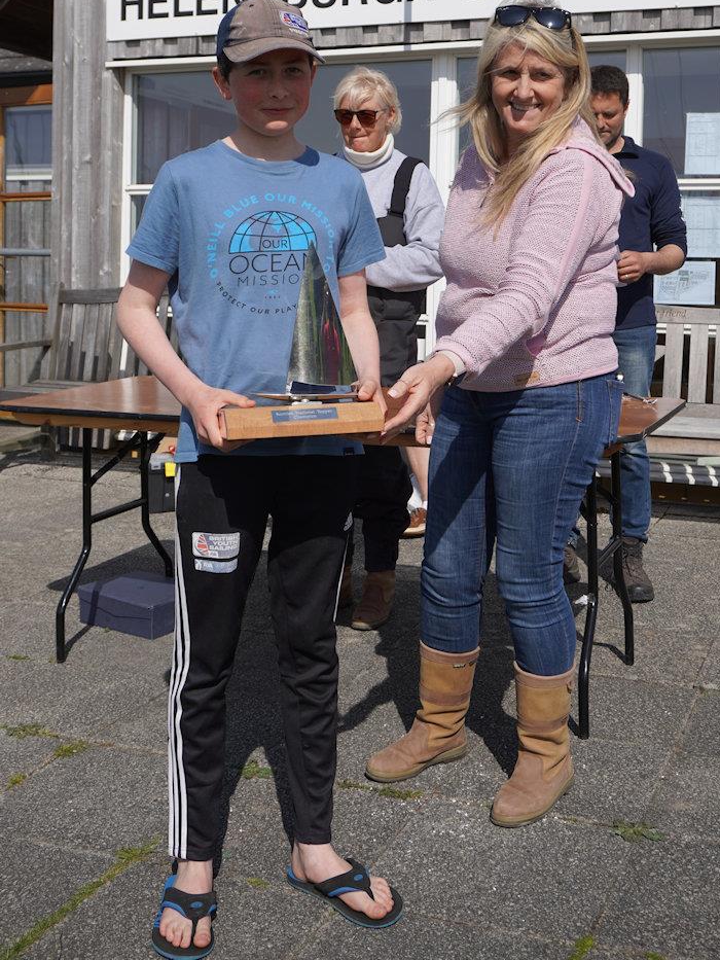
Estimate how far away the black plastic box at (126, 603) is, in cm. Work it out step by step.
Edges: (79, 607), (174, 607)
Real size ≈ 37.3 cm
Size in the image = 174 - 79 = 95 px
Focal length ≈ 1190 px
Distance from the camera = focal length * real size / size in the image = 1190 * 37.3 / 95 = 467.2 cm
